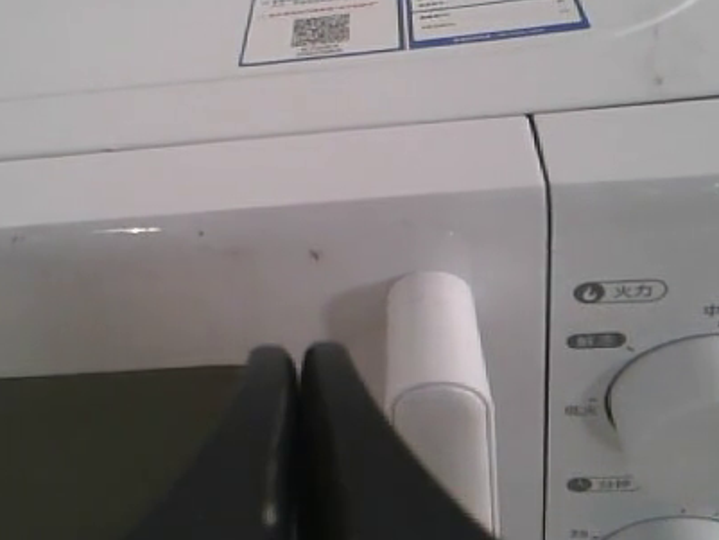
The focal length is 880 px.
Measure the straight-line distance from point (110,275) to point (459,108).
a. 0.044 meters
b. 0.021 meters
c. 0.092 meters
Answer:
c
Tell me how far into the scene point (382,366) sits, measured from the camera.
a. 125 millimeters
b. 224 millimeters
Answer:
b
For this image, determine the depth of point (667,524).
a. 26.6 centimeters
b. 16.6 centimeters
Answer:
a
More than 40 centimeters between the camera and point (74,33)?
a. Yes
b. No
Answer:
b
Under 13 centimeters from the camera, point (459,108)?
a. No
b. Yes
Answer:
a
